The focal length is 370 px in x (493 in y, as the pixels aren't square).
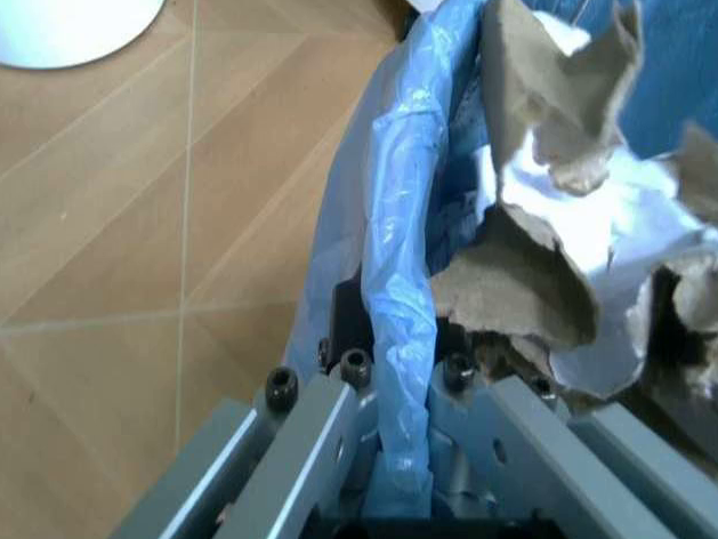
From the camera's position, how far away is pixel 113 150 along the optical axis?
51.8 centimetres

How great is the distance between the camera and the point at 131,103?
1.806 feet

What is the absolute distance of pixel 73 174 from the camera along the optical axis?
0.495m

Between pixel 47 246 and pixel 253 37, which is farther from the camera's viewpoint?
pixel 253 37

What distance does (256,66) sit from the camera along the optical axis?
2.022ft

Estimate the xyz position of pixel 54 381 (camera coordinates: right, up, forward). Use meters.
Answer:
(-0.340, -0.094, 0.404)

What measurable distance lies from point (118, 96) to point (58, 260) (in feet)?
0.694

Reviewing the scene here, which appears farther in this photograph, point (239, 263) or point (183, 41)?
point (183, 41)

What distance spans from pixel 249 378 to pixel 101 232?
24.6 cm

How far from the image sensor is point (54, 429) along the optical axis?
15.10 inches

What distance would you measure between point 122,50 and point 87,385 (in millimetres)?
404

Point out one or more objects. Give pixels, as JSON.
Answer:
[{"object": "paper", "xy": [541, 224]}]

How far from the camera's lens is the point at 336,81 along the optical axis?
634 mm

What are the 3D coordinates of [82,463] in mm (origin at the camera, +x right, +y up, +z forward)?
(-288, -151, 378)

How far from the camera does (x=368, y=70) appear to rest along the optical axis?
65.9cm

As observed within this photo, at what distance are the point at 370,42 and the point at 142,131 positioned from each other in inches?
15.86

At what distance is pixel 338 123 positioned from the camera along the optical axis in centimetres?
60.2

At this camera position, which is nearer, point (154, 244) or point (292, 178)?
point (154, 244)
